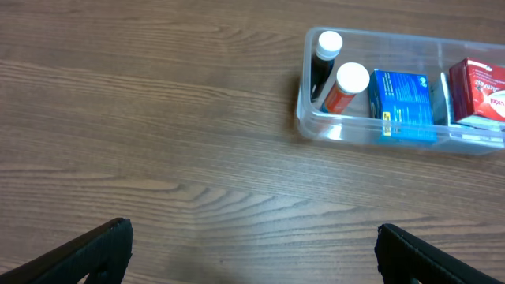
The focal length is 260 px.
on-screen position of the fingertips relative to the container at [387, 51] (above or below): Below.
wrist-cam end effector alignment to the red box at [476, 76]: 30 centimetres right / 0 centimetres up.
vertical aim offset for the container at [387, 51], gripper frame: 3 centimetres up.
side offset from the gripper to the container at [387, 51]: 19 centimetres right.
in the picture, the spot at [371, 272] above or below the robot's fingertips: Below.
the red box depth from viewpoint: 34 centimetres.
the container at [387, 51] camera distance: 36 centimetres.
